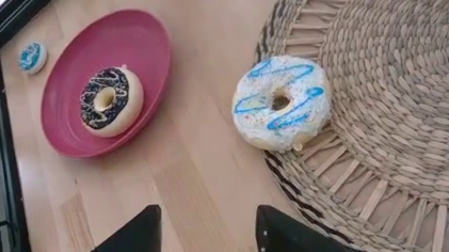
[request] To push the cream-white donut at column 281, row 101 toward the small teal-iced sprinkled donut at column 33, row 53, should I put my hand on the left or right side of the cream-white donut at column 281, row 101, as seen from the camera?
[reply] Right.
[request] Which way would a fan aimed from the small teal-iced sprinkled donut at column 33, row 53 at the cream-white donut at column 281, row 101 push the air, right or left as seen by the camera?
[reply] Right.
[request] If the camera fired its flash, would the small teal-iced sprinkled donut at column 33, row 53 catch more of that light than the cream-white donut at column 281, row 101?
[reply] No.
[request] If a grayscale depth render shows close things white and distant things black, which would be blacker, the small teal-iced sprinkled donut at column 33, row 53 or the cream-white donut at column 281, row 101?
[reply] The small teal-iced sprinkled donut.
